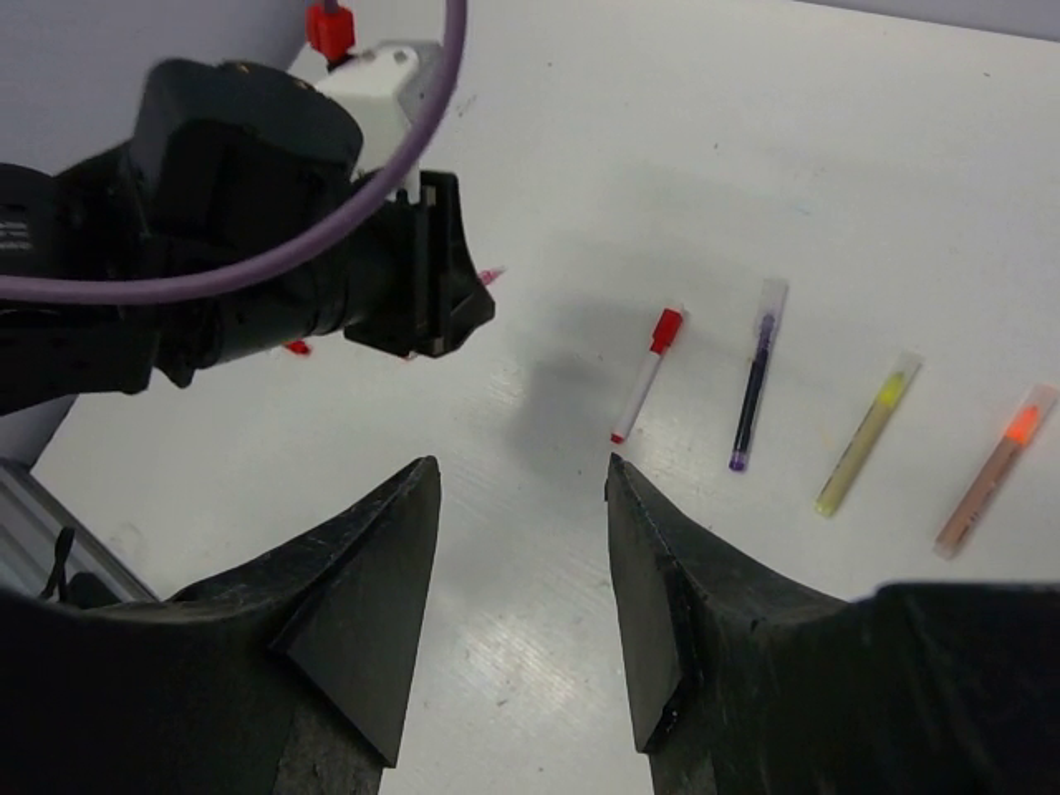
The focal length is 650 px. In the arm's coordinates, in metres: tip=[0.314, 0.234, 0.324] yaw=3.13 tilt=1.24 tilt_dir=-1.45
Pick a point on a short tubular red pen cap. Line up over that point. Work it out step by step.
Short tubular red pen cap: at (671, 318)
Going straight down, the gripper lands at: (698, 572)
Offset right in the picture ~ -0.005 m
Offset up in the picture ~ 0.177 m
Picture right, in the arm's axes = (cos(yaw), sin(yaw)) = (cos(3.13), sin(3.13)) = (-1.000, 0.012)
Picture up, in the arm's axes = (-sin(yaw), cos(yaw)) = (-0.012, -1.000)
Move = offset right * picture right + offset up * picture up = -0.005 * (-1.000, 0.012) + 0.177 * (-0.012, -1.000) = (0.003, -0.177) m
New position = tip + move = (0.314, 0.234) + (0.003, -0.177) = (0.317, 0.057) m
Length of the move = sqrt(0.003**2 + (-0.177)**2) = 0.177 m
Lined up already (within 0.02 m)? 0.177 >= 0.02, so no
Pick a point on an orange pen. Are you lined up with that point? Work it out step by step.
Orange pen: at (1035, 409)
Going straight down, the gripper lands at: (698, 572)
Offset right in the picture ~ 0.208 m
Offset up in the picture ~ 0.090 m
Picture right, in the arm's axes = (cos(yaw), sin(yaw)) = (cos(3.13), sin(3.13)) = (-1.000, 0.012)
Picture up, in the arm's axes = (-sin(yaw), cos(yaw)) = (-0.012, -1.000)
Move = offset right * picture right + offset up * picture up = 0.208 * (-1.000, 0.012) + 0.090 * (-0.012, -1.000) = (-0.209, -0.088) m
New position = tip + move = (0.314, 0.234) + (-0.209, -0.088) = (0.105, 0.146) m
Length of the move = sqrt((-0.209)**2 + (-0.088)**2) = 0.227 m
Lined up (within 0.02 m)? 0.227 >= 0.02, so no
